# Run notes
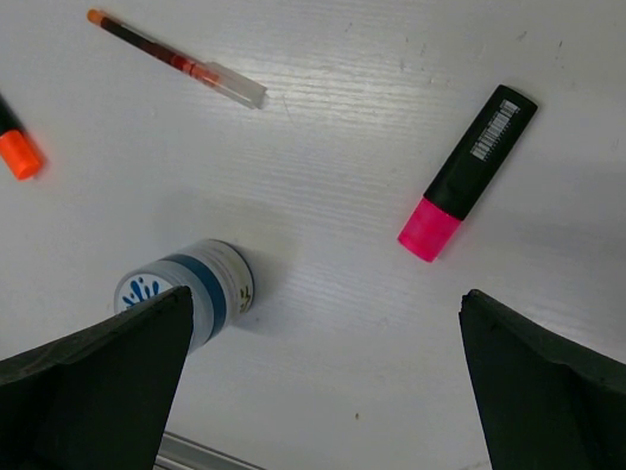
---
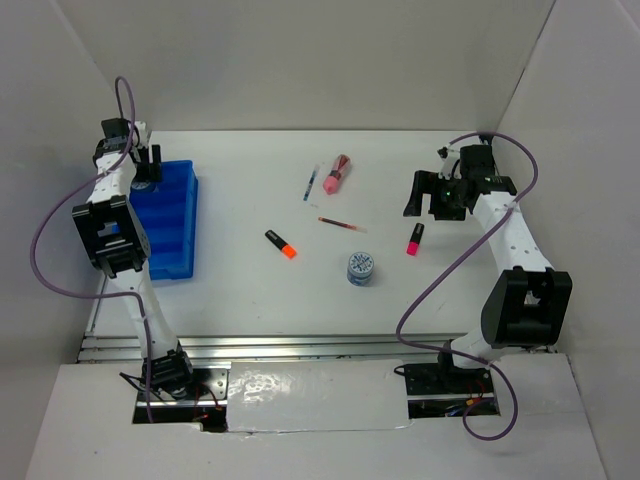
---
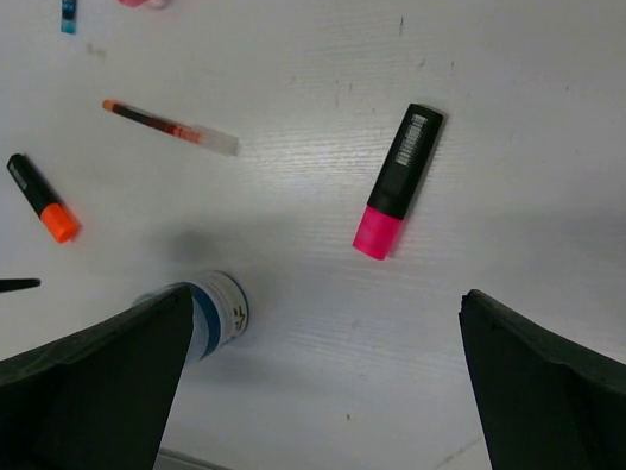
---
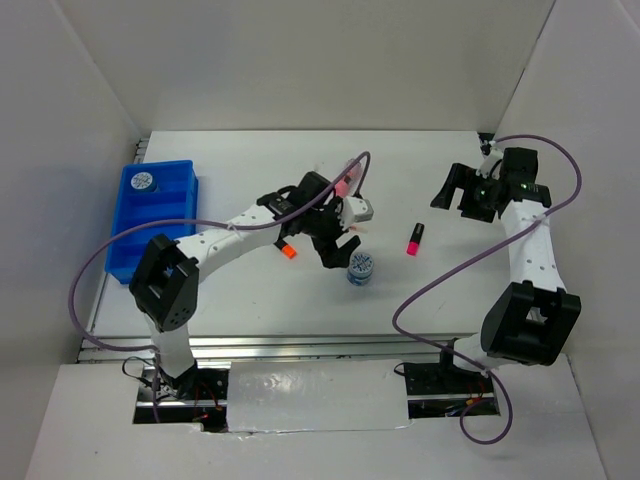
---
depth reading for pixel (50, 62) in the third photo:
45.7 cm
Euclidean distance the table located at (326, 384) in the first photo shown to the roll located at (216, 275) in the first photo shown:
11.6 cm
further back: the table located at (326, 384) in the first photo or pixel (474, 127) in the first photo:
the table located at (326, 384) in the first photo
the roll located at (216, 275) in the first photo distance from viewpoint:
30.9 cm
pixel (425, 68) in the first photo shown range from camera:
26.0 cm
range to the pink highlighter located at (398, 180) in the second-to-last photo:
30.4 cm
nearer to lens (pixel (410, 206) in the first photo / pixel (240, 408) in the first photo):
pixel (410, 206) in the first photo
